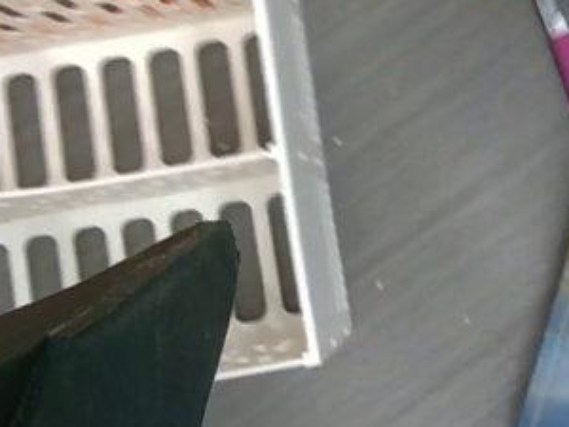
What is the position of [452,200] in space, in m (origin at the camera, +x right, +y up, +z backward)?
(0.082, 0.006, -0.399)

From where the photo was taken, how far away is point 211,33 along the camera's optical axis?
0.420 meters

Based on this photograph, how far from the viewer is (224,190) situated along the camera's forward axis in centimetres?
41.6

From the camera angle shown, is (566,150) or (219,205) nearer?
(566,150)

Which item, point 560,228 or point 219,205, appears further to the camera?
point 219,205

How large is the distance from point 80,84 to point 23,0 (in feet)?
0.257

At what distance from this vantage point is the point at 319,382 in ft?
1.350

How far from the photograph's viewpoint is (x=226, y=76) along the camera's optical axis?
0.420 metres

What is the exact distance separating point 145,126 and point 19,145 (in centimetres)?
6.3

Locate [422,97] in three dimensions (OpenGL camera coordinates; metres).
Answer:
(0.068, 0.057, -0.402)

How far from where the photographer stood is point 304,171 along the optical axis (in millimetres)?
358

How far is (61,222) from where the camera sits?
433 mm

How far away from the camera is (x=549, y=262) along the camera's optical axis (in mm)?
388

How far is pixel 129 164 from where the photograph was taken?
429mm

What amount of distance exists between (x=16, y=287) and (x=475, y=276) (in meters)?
0.220

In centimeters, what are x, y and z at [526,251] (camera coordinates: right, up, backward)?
(11.8, -1.9, -39.1)

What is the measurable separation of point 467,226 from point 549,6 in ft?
0.383

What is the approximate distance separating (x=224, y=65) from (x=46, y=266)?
128 millimetres

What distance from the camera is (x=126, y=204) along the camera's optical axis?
42.7 cm

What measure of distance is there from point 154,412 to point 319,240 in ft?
0.802
